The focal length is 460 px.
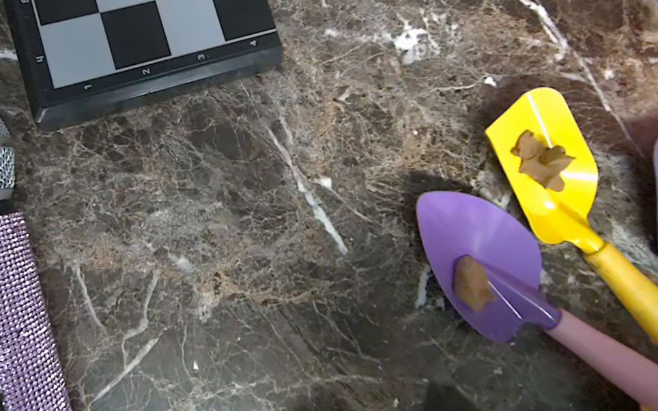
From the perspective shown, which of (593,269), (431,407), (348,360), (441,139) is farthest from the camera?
(593,269)

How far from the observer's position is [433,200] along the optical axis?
30.5cm

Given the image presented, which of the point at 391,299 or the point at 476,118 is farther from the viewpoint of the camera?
the point at 476,118

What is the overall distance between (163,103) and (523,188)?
0.780 ft

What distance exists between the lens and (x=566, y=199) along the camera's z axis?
35.7 centimetres

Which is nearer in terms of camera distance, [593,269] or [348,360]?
[348,360]

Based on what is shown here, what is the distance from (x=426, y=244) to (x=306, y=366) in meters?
0.098

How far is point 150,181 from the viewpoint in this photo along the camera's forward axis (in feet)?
0.817

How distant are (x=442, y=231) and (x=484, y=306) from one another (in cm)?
5.0

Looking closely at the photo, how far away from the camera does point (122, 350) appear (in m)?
0.238

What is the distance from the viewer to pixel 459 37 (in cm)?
34.5

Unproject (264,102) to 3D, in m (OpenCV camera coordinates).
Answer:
(-0.041, -0.060, 0.282)

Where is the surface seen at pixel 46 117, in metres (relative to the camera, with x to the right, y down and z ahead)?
(-0.142, -0.041, 0.204)

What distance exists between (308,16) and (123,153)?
148 mm

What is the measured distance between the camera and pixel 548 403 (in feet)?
1.130

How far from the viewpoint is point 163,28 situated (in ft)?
0.754

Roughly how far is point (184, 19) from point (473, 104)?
0.206m

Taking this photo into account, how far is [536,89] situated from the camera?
339mm

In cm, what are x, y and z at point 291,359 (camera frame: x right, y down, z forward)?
(-2.5, 8.1, 27.7)

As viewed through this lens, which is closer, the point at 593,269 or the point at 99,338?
the point at 99,338

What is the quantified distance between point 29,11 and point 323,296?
0.223 m

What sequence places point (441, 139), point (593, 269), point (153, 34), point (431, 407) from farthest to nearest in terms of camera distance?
point (593, 269) > point (441, 139) > point (153, 34) > point (431, 407)

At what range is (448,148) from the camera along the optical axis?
333 mm
